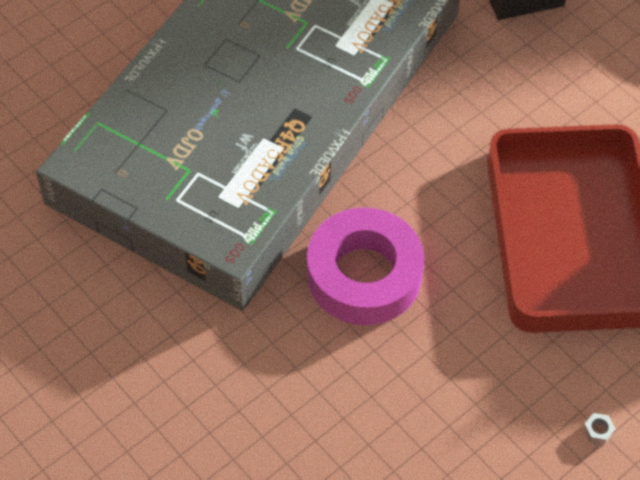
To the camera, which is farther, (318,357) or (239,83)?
(239,83)

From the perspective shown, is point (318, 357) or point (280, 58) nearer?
point (318, 357)

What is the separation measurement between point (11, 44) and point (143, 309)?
196 mm

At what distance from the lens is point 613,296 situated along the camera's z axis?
0.750 meters

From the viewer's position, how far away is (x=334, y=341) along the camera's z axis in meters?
0.737

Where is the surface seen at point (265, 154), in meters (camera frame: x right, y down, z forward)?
(-0.029, -0.045, 0.759)

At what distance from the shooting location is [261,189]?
29.41 inches

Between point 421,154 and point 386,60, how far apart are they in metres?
0.055

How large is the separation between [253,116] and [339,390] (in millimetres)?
156

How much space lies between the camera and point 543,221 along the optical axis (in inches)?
30.46

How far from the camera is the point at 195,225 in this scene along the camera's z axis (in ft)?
2.411

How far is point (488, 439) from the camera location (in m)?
0.709

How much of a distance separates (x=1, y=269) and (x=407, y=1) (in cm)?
27.0

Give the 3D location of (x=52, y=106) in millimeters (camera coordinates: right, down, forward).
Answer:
(-151, -75, 814)

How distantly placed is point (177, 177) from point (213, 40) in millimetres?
93

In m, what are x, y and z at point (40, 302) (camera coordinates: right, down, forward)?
(-0.144, 0.032, 0.747)

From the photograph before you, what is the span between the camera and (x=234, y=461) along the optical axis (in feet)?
2.301

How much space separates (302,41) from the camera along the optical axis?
80.0 cm

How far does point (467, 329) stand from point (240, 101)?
6.80 inches

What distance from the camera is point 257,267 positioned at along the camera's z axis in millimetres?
731

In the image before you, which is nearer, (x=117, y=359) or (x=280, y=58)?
(x=117, y=359)
